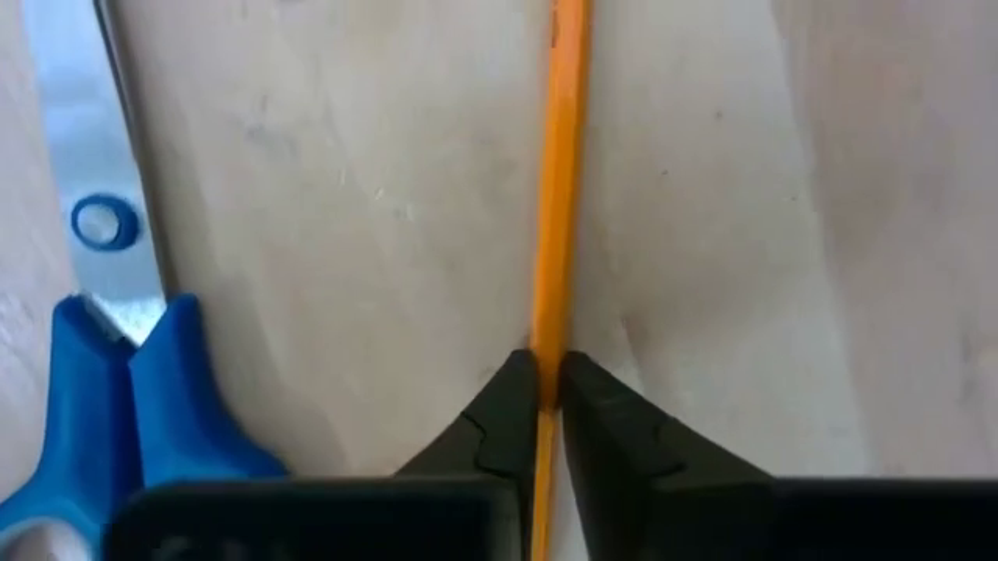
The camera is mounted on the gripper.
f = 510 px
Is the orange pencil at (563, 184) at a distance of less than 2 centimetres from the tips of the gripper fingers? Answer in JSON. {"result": false}
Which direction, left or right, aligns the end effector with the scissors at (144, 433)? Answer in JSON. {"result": "left"}
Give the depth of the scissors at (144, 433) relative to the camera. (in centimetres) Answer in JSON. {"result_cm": 10}
